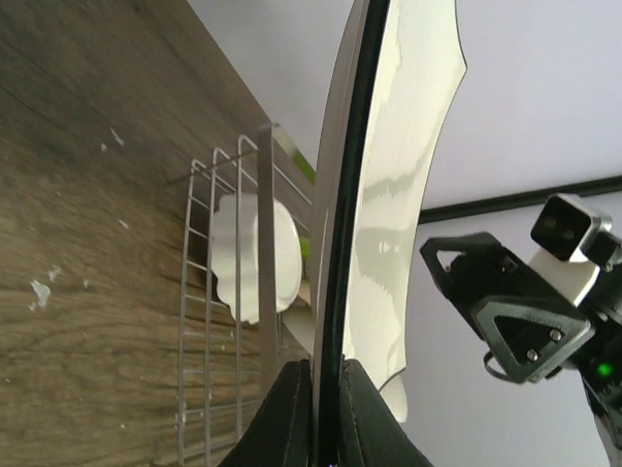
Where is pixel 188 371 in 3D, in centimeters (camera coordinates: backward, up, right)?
(-35.9, -12.2, -10.9)

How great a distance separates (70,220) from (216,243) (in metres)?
0.132

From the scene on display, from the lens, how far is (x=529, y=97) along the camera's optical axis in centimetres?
64.4

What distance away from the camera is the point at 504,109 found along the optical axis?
67.1 cm

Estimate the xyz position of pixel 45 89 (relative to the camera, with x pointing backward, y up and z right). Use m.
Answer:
(-0.271, 0.096, -0.176)

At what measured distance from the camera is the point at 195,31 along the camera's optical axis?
1.585 ft

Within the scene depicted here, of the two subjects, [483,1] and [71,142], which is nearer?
[71,142]

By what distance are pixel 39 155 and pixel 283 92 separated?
0.424 metres

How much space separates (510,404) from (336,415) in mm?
916

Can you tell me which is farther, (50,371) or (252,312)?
(252,312)

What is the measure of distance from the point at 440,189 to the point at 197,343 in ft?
2.335

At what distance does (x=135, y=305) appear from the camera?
31.5cm

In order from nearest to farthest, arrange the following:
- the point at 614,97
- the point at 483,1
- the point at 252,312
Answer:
the point at 252,312 < the point at 483,1 < the point at 614,97

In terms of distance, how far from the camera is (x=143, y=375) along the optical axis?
1.021 ft

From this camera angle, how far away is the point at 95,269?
0.933ft

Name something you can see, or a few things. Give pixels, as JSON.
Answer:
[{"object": "lime-green round plate", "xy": [307, 173]}]

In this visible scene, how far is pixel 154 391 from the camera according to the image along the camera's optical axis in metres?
0.318

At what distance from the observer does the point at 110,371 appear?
0.282 m
